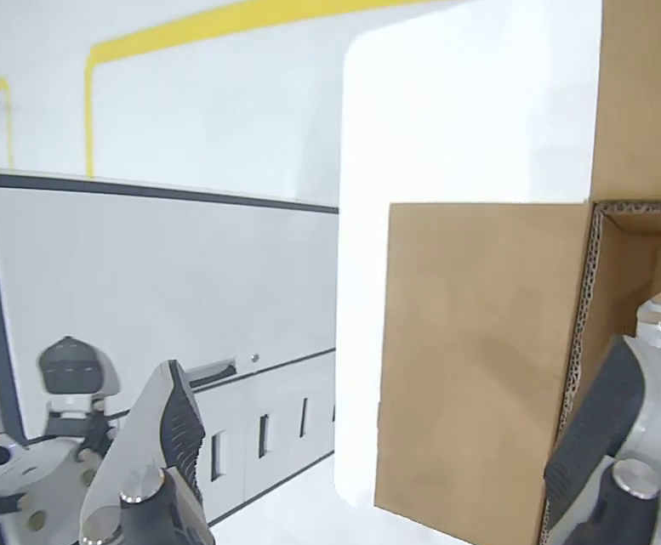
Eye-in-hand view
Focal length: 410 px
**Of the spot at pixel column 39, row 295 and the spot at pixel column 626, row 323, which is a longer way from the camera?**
spot at pixel column 39, row 295

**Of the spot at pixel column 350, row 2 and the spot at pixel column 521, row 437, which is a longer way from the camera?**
spot at pixel column 350, row 2

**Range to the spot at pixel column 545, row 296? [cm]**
21.9

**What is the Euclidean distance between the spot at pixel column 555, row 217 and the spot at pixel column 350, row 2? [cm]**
125.2

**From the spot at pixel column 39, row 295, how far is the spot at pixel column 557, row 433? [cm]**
61.5

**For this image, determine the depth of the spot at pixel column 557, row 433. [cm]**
22.2

